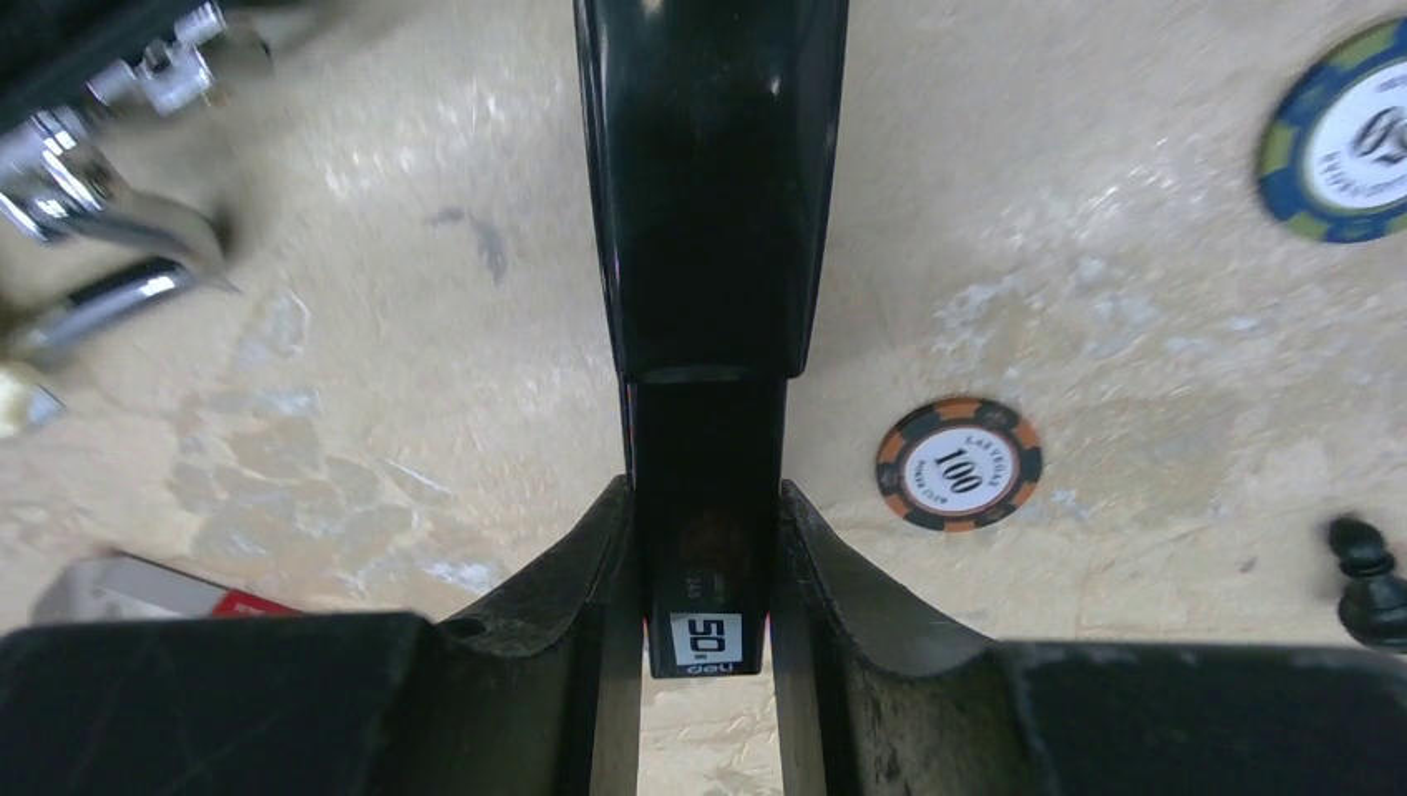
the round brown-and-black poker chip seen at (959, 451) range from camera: 176 millimetres.
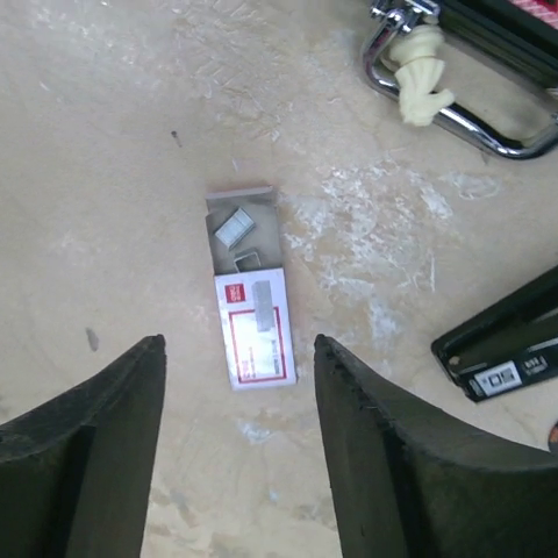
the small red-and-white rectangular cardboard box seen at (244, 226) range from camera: 266 millimetres.
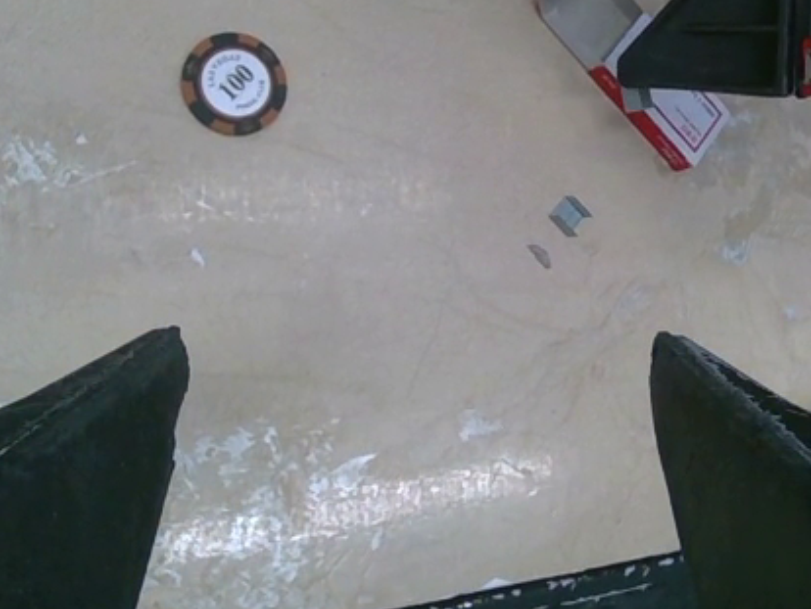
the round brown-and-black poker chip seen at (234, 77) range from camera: 324 millimetres.
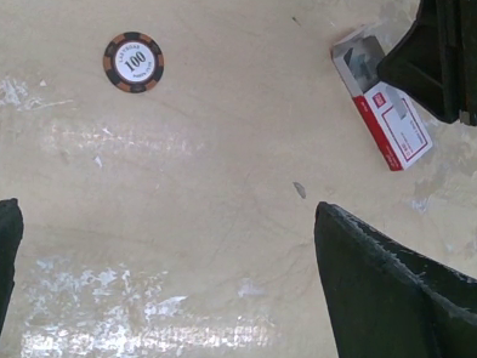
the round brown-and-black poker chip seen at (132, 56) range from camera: 338 millimetres.
